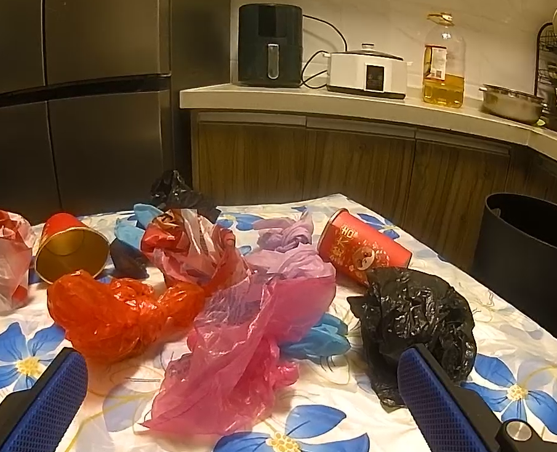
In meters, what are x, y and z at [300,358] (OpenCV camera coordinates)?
(0.018, 0.103, 0.285)

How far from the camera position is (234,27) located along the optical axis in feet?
4.588

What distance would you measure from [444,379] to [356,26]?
1509 millimetres

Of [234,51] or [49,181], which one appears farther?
[234,51]

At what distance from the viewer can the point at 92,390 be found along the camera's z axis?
0.222 metres

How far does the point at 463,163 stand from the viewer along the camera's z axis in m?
0.955

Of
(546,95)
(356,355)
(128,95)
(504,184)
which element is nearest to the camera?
(356,355)

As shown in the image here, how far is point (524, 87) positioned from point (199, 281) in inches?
64.89

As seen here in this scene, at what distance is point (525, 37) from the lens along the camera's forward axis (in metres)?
1.225

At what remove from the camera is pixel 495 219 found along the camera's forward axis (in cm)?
42.6

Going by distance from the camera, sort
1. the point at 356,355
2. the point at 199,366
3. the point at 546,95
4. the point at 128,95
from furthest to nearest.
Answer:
the point at 546,95 > the point at 128,95 > the point at 356,355 > the point at 199,366

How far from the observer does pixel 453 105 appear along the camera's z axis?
1.195 m

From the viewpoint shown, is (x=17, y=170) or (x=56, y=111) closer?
(x=56, y=111)

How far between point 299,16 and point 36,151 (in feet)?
3.191

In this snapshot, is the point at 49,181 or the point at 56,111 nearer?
the point at 56,111

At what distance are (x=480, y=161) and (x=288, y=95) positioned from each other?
558 millimetres

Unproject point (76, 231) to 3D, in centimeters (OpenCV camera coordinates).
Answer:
(-20.1, 0.4, 34.2)

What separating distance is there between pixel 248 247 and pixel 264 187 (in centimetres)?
61.4

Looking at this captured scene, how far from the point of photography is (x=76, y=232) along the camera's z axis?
1.122 feet

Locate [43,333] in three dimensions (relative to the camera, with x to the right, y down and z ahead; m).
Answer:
(-0.196, 0.089, 0.265)

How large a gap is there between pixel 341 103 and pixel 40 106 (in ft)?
2.715

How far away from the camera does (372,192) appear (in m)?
1.022

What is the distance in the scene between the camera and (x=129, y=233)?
1.268ft
